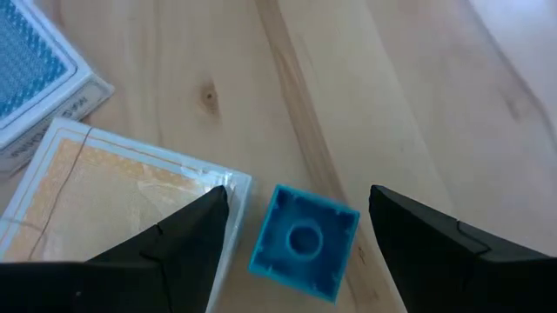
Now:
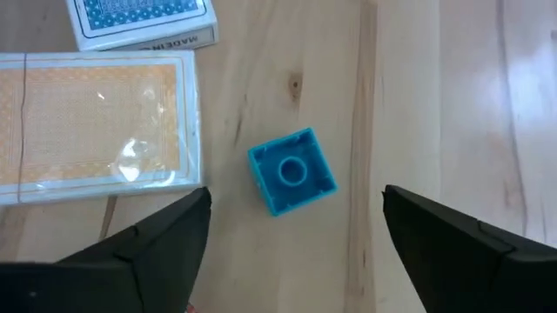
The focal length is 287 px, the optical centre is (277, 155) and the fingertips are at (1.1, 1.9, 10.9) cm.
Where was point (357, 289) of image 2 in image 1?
[367, 294]
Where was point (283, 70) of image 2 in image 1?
[191, 89]
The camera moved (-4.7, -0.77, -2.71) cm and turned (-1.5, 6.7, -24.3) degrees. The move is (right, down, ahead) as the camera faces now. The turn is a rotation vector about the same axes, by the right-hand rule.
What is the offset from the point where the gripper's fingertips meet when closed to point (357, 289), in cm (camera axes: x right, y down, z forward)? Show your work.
Match in image 1: (367, 294)
Lens distortion: small
With the camera's turn undone = (367, 294) rotated by (1.5, -6.7, 24.3) degrees = (270, 300)
Disparity in x = 270 - 357 = -87 px
Pixels from centre = 270 - 277 = -7 px
Depth = (focal length × move right - pixels from centre × move ahead) / disparity = (287 × (-4.7) - (-7) × (-2.71)) / (-87) = (-1348.9 - 18.97) / (-87) = -1367.87 / (-87) = 15.7 cm
Right of the camera = (x - centre x) × depth / focal length = (357 - 277) × 15.7 / 287 = 4.4 cm
Down from the camera = (y - centre y) × depth / focal length = (289 - 155) × 15.7 / 287 = 7.3 cm
From the fingertips = (right, down, depth) - fingertips = (4.4, 7.3, 15.7) - (1.1, 1.9, 10.9) = (3.3, 5.4, 4.8) cm
Between the fingers? no
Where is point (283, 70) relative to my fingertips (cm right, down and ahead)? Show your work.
Match in image 1: (191, 89)
Lens distortion: small
With the camera's turn undone = (191, 89) rotated by (1.5, -6.7, 24.3) degrees = (192, 41)
Disparity in x = 192 - 283 = -91 px
Pixels from centre = 192 - 277 = -85 px
Depth = (focal length × move right - pixels from centre × move ahead) / disparity = (287 × (-4.7) - (-85) × (-2.71)) / (-91) = (-1348.9 - 230.35) / (-91) = -1579.25 / (-91) = 17.4 cm
Right of the camera = (x - centre x) × depth / focal length = (283 - 277) × 17.4 / 287 = 0.4 cm
Down from the camera = (y - centre y) × depth / focal length = (70 - 155) × 17.4 / 287 = -5.2 cm
From the fingertips = (right, down, depth) - fingertips = (0.4, -5.2, 17.4) - (1.1, 1.9, 10.9) = (-0.7, -7.1, 6.5) cm
Between the fingers? no
